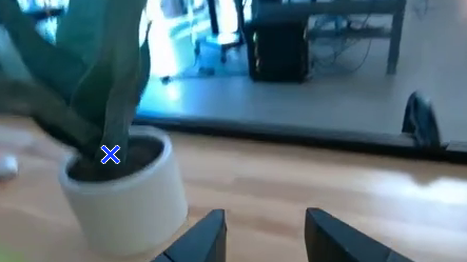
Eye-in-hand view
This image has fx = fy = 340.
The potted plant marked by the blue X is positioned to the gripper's left.
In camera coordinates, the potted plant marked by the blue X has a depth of 270 mm.
